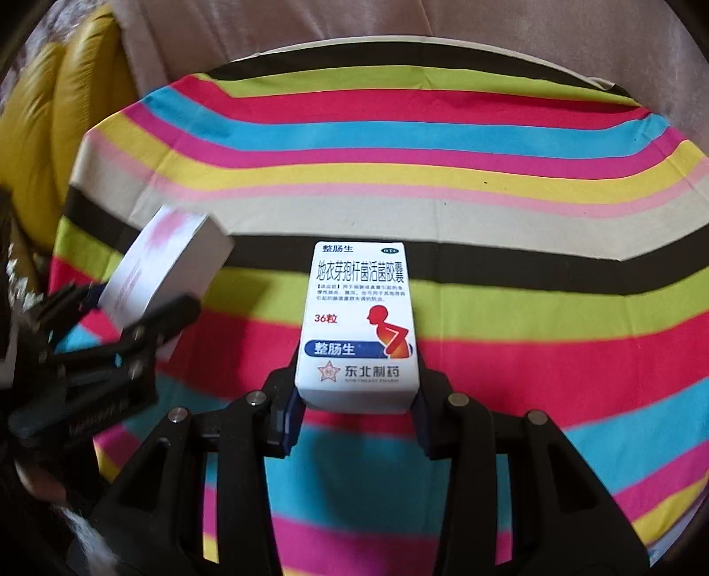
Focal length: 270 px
point x=294, y=147 or point x=578, y=182 farther away: Point x=294, y=147.
depth reading for the white medicine box at pixel x=358, y=323: 0.102 m.
farthest of point x=437, y=216 and point x=238, y=195: Point x=238, y=195.
point x=325, y=454 z-depth: 0.144 m.
